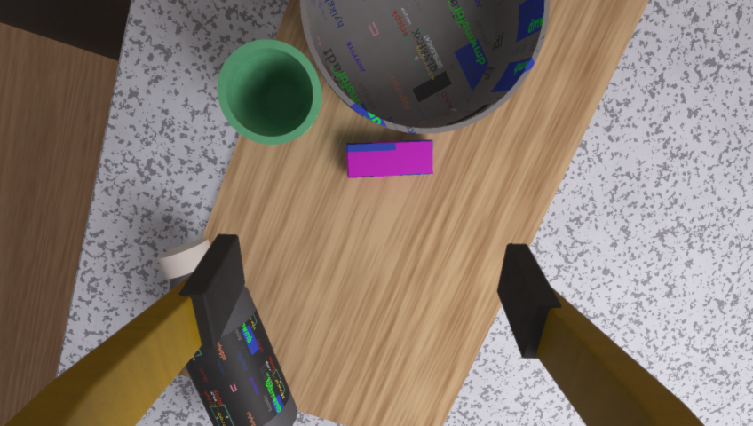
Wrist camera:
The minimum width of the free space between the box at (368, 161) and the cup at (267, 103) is 2.6 cm.
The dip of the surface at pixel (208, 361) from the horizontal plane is 5°.
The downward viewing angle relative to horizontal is 78°.
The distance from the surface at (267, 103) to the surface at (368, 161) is 7.4 cm.
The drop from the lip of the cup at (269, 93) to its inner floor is 6.5 cm.
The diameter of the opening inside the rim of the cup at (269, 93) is 4.2 cm.
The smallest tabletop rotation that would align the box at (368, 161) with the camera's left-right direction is 2°.
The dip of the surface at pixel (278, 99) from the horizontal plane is 0°.
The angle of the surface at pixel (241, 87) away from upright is 6°.
